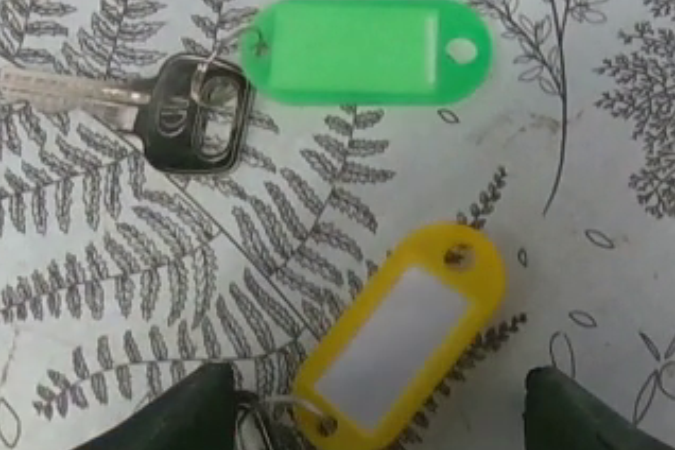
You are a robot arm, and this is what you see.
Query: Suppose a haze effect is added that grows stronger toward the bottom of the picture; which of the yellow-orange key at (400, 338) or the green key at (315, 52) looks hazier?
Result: the yellow-orange key
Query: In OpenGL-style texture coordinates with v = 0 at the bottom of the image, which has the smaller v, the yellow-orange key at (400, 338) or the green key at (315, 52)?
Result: the yellow-orange key
